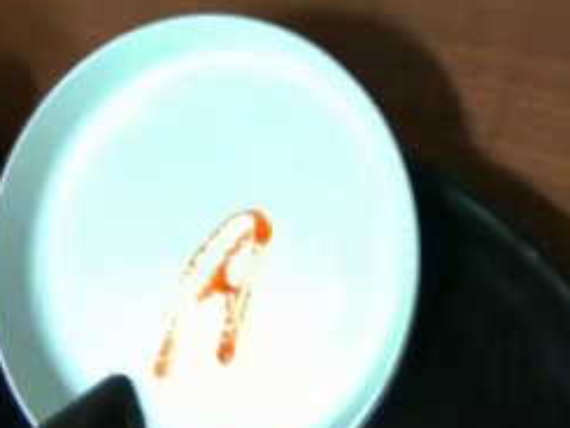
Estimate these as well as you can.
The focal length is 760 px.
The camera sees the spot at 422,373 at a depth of 0.28 metres.
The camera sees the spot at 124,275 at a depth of 0.32 metres.
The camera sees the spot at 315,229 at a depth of 0.28 metres.
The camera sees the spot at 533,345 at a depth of 0.26 metres.
